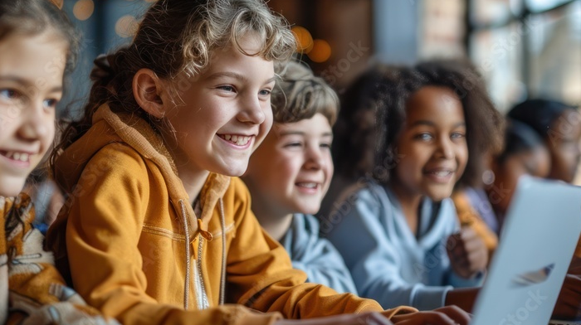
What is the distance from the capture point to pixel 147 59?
1.01 m

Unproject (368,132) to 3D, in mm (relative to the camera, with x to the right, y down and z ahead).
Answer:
(178, -69, 1557)

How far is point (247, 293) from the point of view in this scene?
1029 mm

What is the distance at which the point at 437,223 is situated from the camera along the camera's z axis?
1.55 metres

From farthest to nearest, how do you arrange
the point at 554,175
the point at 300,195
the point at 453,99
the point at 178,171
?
the point at 554,175 → the point at 453,99 → the point at 300,195 → the point at 178,171

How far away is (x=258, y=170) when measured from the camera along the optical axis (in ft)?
4.19

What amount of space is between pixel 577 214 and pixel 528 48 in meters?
2.22

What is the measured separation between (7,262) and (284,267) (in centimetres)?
44

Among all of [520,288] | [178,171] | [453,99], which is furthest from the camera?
[453,99]

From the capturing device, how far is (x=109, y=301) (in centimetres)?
73

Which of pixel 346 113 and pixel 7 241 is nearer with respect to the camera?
pixel 7 241

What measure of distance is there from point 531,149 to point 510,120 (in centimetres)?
12

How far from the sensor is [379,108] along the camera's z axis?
1546 mm

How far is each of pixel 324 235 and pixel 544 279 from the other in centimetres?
77

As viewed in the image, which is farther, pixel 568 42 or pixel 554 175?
pixel 568 42

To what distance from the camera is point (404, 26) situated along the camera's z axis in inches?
125

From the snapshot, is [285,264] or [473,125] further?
[473,125]

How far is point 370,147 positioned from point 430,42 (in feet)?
5.82

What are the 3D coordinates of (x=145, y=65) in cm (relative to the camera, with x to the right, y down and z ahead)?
(-22, -14, 100)

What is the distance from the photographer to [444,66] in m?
1.57

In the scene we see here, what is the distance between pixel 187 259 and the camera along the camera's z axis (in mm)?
942

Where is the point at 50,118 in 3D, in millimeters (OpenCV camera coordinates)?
(-263, -48, 736)

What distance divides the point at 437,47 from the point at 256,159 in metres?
2.11
